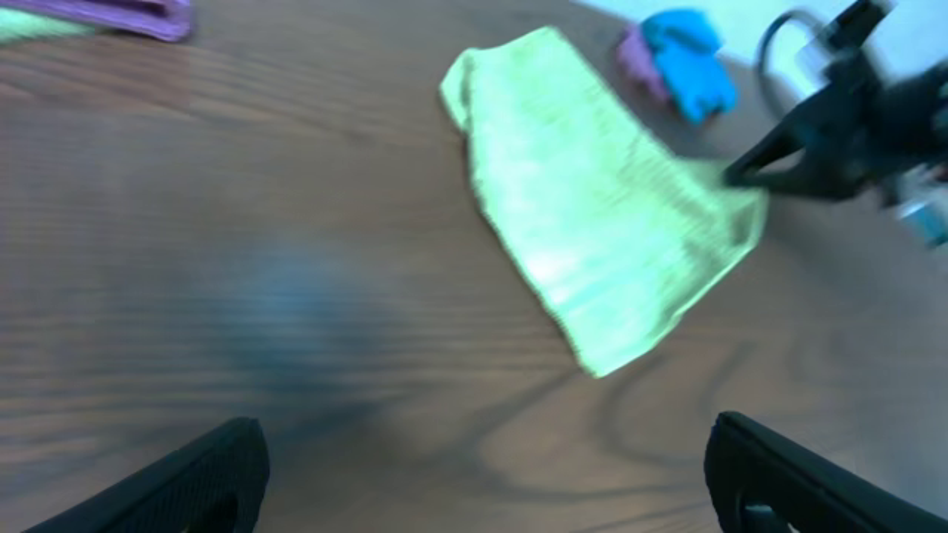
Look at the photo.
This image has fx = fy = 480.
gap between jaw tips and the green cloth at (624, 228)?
337 millimetres
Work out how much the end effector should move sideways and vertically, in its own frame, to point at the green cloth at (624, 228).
right by 122 millimetres, then down by 75 millimetres
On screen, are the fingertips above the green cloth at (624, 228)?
no
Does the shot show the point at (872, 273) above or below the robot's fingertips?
above
